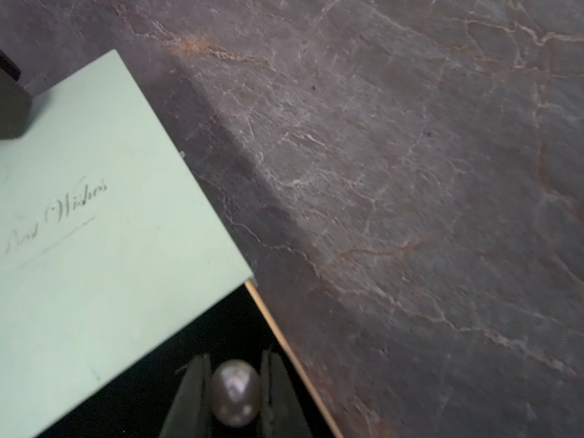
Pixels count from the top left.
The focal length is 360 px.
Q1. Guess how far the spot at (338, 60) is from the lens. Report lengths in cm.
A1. Looks like 15.5 centimetres.

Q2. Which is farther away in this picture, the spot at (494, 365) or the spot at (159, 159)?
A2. The farther one is the spot at (494, 365).

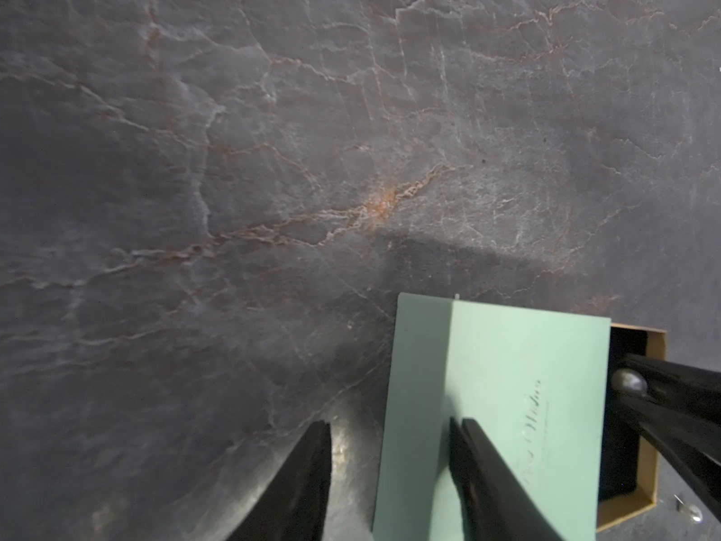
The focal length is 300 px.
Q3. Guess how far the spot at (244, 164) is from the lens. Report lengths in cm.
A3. Looks like 10.3 centimetres.

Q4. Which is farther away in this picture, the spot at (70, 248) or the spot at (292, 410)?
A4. The farther one is the spot at (292, 410).

